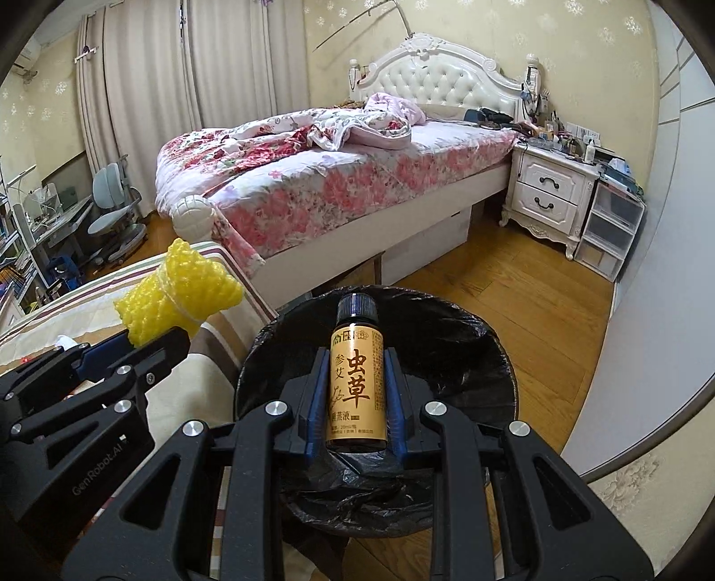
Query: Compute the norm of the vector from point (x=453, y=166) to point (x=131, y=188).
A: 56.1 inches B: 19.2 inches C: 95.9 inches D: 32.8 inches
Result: C
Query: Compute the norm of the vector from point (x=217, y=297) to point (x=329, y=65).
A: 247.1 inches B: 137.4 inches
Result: B
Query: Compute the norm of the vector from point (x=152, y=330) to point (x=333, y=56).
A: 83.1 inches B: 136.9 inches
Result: B
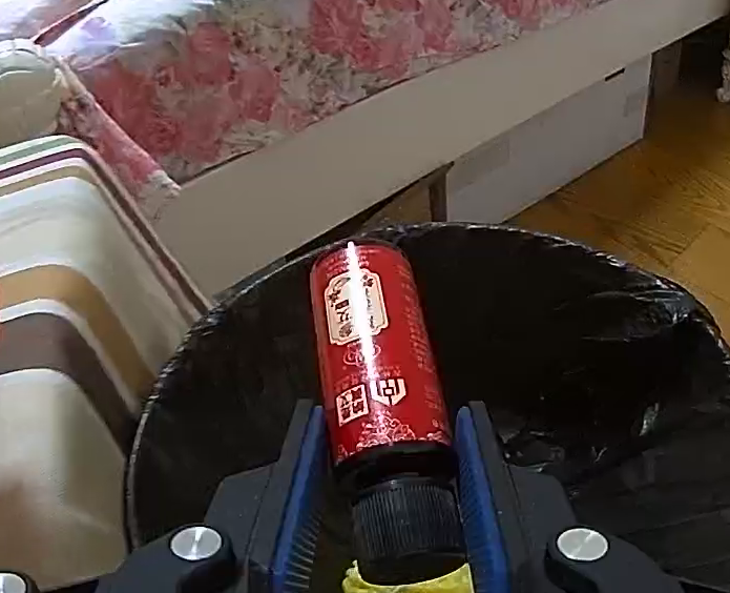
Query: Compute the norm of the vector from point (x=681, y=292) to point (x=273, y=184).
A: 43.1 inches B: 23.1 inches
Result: B
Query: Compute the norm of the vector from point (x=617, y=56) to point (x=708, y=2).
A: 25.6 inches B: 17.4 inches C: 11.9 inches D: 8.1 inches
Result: B
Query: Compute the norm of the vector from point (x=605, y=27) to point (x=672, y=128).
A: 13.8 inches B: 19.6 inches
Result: B
